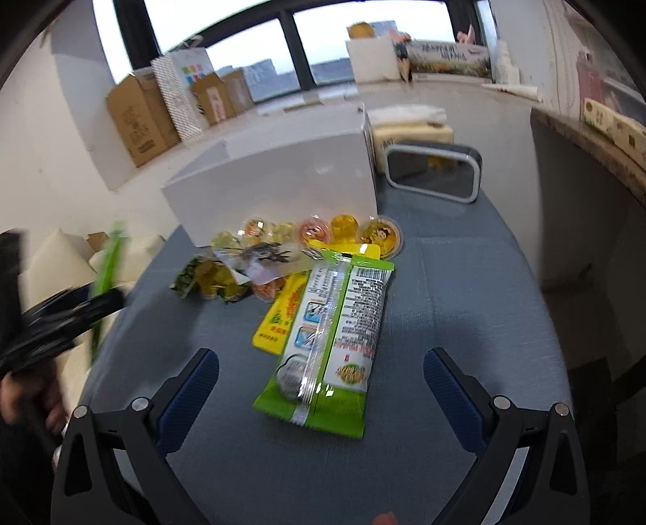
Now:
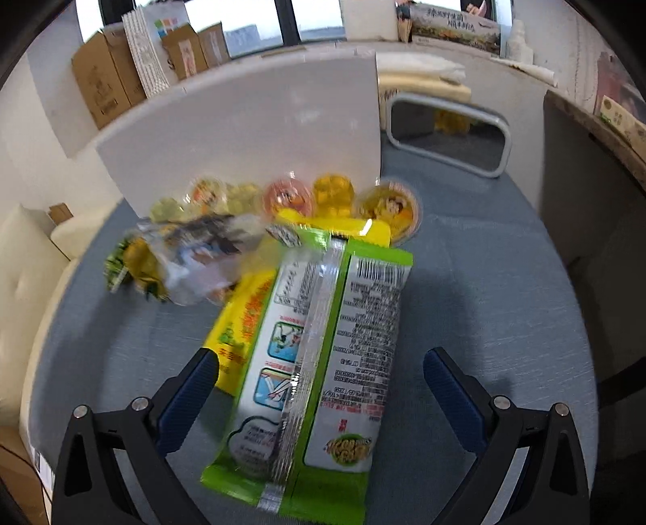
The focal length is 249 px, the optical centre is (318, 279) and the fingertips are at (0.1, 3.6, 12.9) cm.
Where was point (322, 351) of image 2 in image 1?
[334, 316]
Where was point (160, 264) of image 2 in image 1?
[231, 274]
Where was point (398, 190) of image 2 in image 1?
[384, 223]
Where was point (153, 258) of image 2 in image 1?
[225, 271]
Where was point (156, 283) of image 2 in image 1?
[224, 288]
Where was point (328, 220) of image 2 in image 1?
[341, 245]
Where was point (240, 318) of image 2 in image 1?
[285, 306]
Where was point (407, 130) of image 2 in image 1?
[401, 172]
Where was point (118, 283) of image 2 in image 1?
[187, 291]
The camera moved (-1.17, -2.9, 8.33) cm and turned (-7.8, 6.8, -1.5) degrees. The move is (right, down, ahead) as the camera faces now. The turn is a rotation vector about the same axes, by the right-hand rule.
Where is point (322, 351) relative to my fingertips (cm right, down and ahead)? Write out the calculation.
Same point in image 1: (334, 316)
Lens distortion: small
With the camera's turn undone = (334, 316) rotated by (7.8, -6.8, 1.5) degrees = (304, 282)
Shift in y = 282 − 351 = -69 px
Pixels from centre = 282 − 279 = 3 px
Depth = (focal length × move down − pixels from centre × move ahead) / shift = (249 × (-2.9) − 3 × 8.33) / (-69) = (-722.1 − 24.99) / (-69) = -747.09 / (-69) = 10.8 cm
Right of the camera = (x − centre x) × depth / focal length = (322 − 318) × 10.8 / 249 = 0.2 cm
Down from the camera = (y − centre y) × depth / focal length = (351 − 279) × 10.8 / 249 = 3.1 cm
Offset = (right, down, depth) − fingertips = (0.2, 3.1, 10.8) − (0.1, 3.6, 12.9) = (0.1, -0.5, -2.1) cm
Between the fingers? yes
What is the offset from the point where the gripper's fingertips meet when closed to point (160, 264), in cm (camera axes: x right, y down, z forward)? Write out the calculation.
Same point in image 1: (231, 274)
Lens distortion: too large to triangulate
Depth ≈ 13.6 cm
Right of the camera ≈ -10.1 cm
Down from the camera ≈ -1.0 cm
Offset = (right, down, depth) − fingertips = (-10.1, -1.0, 13.6) − (0.1, 3.6, 12.9) = (-10.2, -4.6, 0.7) cm
Between the fingers? no
